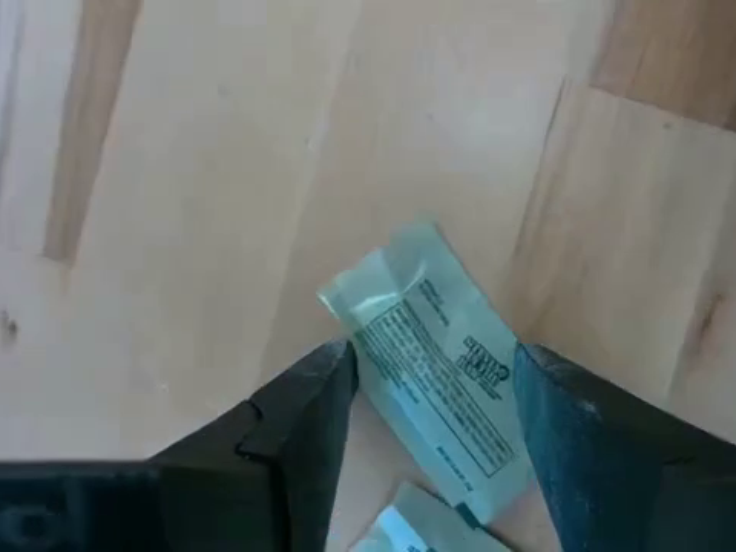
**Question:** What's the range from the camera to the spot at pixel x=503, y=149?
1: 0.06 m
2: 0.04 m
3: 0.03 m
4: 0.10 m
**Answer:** 4: 0.10 m

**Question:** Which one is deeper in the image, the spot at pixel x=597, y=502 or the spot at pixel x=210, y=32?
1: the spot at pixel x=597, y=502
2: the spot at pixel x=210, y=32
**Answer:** 2: the spot at pixel x=210, y=32

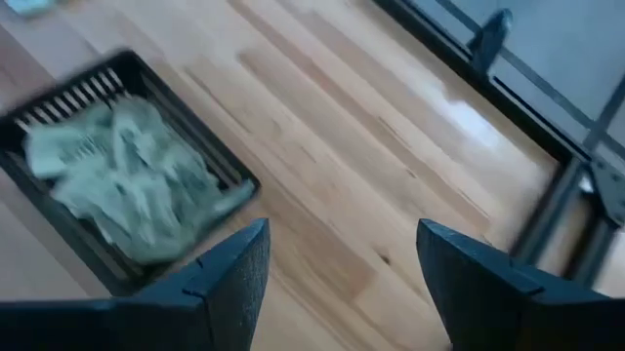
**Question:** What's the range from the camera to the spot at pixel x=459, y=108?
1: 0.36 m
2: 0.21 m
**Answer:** 1: 0.36 m

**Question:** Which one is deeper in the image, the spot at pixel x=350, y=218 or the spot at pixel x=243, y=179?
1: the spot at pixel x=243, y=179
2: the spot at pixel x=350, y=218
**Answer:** 2: the spot at pixel x=350, y=218

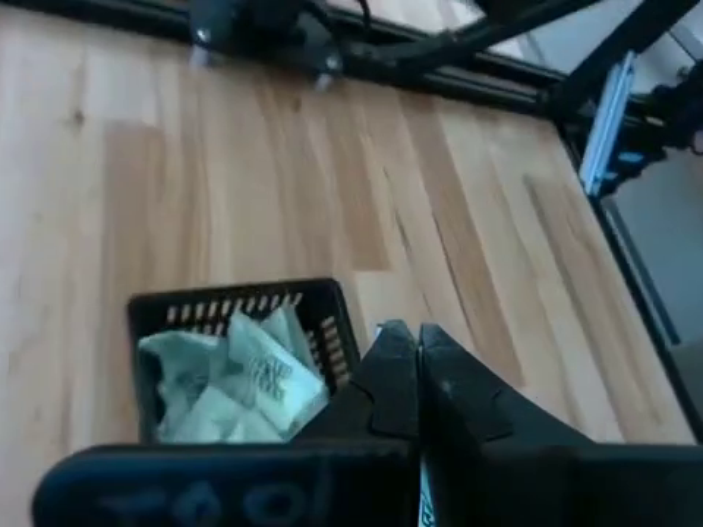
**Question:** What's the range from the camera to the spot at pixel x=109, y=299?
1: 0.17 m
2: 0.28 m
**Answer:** 2: 0.28 m

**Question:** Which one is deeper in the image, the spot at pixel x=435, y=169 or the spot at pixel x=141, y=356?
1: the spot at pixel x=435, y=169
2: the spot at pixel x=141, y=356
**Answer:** 1: the spot at pixel x=435, y=169

